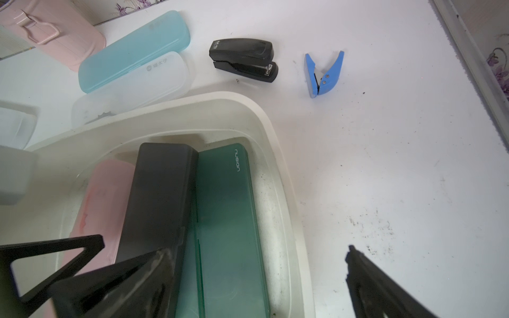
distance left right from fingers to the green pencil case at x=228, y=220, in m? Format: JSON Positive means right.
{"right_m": -0.033}
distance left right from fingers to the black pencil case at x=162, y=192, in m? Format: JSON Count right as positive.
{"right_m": -0.112}
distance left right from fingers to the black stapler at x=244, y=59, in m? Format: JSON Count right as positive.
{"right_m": -0.018}
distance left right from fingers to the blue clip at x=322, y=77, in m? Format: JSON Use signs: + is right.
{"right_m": 0.088}
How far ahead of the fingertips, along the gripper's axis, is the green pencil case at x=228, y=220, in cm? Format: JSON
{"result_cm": 10.0}
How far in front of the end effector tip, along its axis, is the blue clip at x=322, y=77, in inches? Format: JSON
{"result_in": 7.7}
